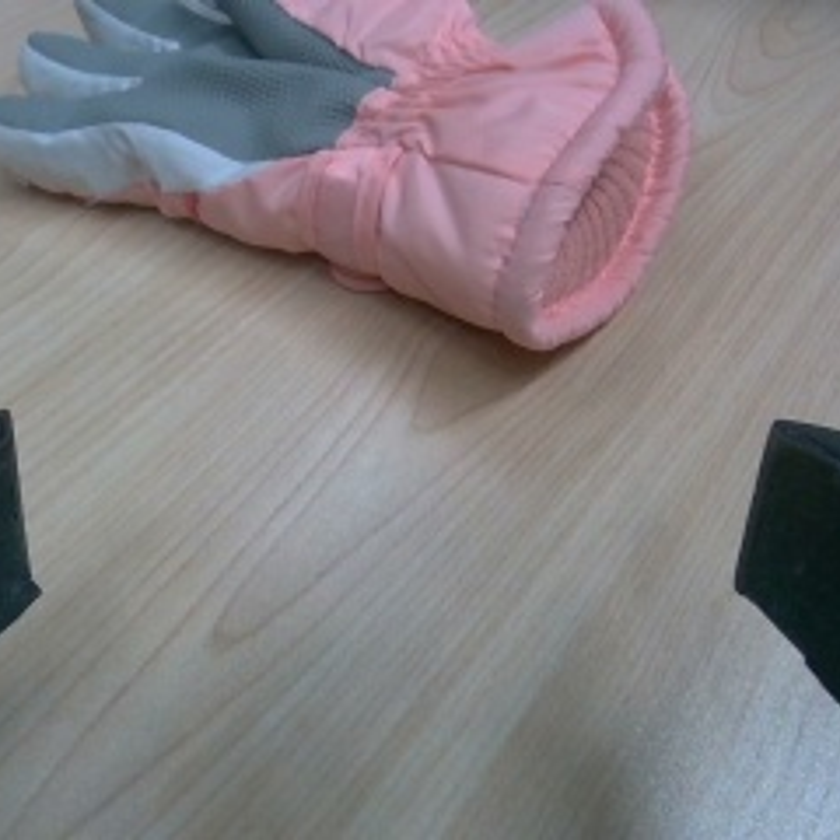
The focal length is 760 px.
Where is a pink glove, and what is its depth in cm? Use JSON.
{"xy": [334, 127], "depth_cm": 18.2}
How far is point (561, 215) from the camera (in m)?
0.147
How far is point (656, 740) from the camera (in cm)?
11.5
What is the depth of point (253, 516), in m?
0.148
